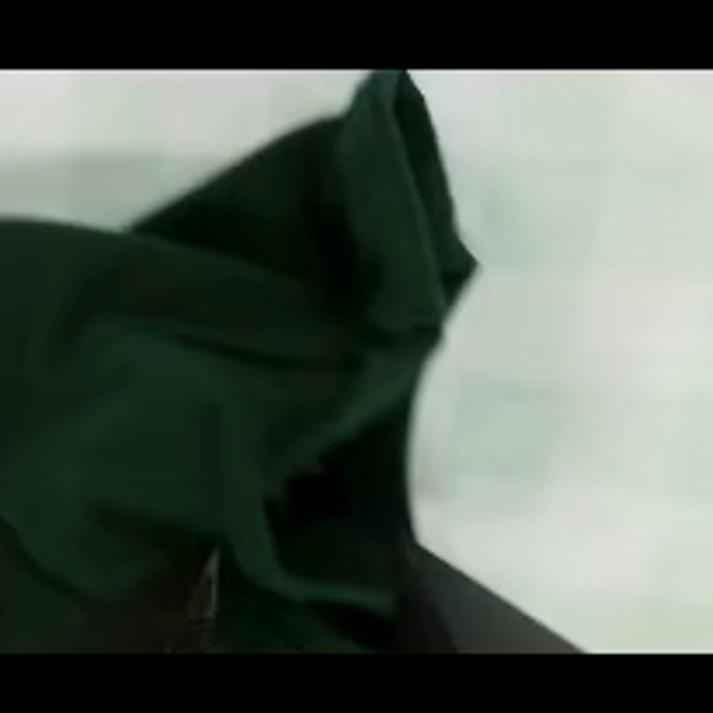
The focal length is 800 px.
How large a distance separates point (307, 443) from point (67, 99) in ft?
0.521

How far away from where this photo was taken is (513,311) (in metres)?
0.290

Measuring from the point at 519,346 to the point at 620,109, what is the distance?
83mm

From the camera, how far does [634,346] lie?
286 mm

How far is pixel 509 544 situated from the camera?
0.304m

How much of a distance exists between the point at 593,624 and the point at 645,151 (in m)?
0.172

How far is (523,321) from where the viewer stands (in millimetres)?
289

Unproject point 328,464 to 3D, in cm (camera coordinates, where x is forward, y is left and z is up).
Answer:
(29.1, 1.0, -4.0)

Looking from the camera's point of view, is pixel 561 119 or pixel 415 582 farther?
pixel 561 119

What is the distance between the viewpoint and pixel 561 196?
281 millimetres

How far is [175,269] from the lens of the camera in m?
0.275

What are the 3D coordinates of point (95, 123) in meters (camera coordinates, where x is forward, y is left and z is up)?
(0.302, 0.099, 0.088)

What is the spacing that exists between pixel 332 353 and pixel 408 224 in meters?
0.052

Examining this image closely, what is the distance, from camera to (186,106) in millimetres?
295

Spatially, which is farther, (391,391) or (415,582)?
(391,391)

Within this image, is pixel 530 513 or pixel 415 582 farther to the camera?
pixel 530 513

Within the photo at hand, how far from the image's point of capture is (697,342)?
0.926 feet

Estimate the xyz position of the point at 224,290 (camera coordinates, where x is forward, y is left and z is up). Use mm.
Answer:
(277, 46, 23)

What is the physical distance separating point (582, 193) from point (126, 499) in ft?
0.635

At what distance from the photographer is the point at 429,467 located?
0.994 feet

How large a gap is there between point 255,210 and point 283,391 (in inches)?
2.53
